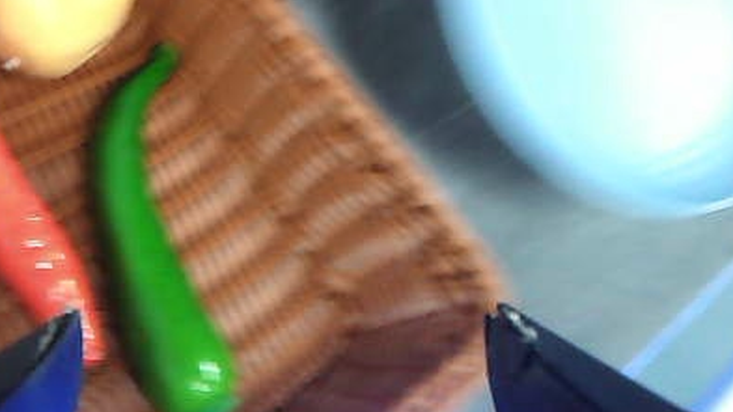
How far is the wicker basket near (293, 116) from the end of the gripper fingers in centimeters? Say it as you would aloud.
twenty-two centimetres
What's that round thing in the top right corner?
It looks like a smooth, round dish, such as a plate or bowl, though it's blurry and only partly in view.
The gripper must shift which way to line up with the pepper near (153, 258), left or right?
left
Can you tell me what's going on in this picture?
A gripper's two dark jaw tips reach in over a brown woven basket holding a green chili pepper, a red pepper-like item and a yellowish object, with a pale blue round dish on a grey surface beside it.
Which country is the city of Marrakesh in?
Marrakesh is in Morocco.
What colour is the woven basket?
The basket is an orangey brown.
